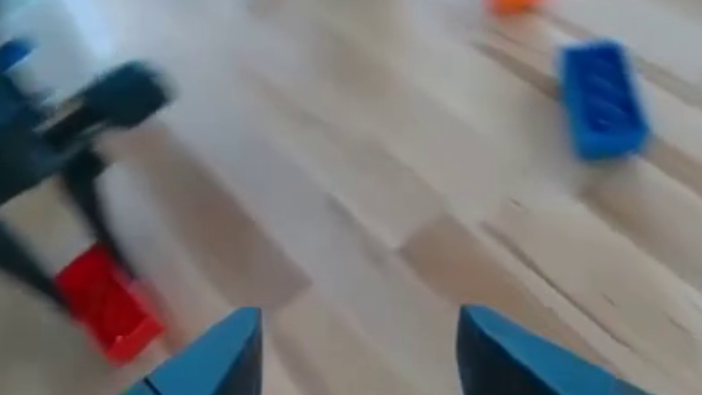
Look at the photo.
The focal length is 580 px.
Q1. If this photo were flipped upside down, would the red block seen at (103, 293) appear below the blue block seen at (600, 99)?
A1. No

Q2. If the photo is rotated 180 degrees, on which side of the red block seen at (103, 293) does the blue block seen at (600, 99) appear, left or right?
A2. Left

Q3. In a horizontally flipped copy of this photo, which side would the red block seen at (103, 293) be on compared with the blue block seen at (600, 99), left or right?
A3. Right

